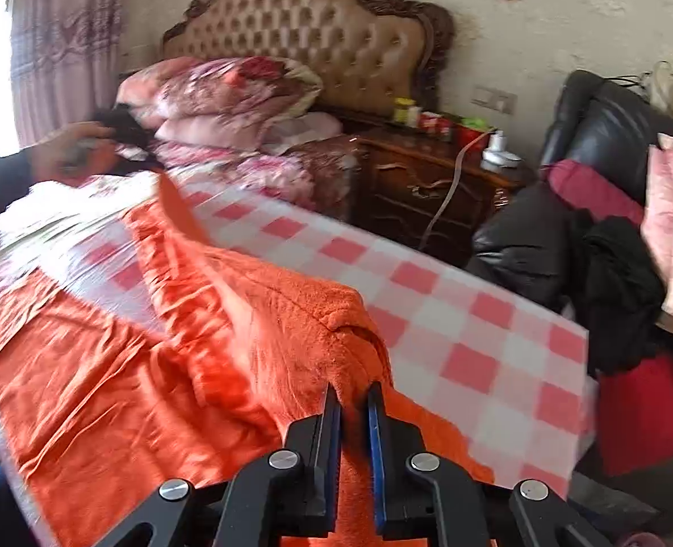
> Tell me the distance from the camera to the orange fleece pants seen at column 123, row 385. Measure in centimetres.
29.4 centimeters
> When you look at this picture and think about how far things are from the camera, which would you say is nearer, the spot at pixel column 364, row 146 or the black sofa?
The black sofa
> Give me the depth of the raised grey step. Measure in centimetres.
Not in view
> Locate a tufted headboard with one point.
column 327, row 44
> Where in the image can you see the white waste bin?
No white waste bin visible
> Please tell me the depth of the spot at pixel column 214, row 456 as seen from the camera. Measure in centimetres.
24.0 centimeters
